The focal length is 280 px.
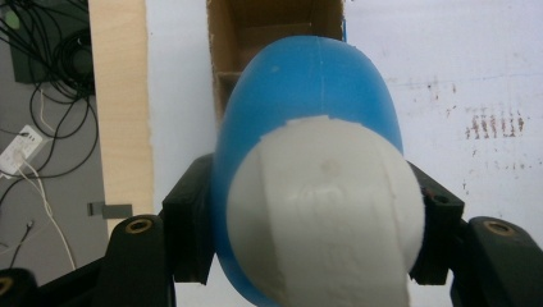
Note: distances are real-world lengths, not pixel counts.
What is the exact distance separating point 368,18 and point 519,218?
0.326 metres

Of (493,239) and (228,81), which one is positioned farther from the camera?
(228,81)

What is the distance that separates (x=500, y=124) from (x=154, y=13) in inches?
18.95

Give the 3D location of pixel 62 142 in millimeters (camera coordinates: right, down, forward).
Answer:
(-825, -44, 1085)

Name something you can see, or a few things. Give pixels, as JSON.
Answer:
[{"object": "white cap", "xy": [327, 211]}]

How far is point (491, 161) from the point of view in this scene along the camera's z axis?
357mm

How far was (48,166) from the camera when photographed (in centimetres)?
109.4

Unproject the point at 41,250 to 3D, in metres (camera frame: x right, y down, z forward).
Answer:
(-0.931, 0.390, 1.115)

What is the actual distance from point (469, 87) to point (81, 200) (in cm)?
127.7

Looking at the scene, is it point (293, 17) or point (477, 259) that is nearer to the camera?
point (477, 259)

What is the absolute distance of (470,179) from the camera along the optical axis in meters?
0.360

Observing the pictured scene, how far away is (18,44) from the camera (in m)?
1.050

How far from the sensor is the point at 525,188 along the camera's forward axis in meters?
0.357

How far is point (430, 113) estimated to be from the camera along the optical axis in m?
0.358

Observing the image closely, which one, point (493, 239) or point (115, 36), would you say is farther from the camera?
point (115, 36)

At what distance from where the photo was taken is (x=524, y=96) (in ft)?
1.156

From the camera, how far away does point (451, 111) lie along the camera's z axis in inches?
14.05

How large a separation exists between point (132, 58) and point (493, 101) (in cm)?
48.7
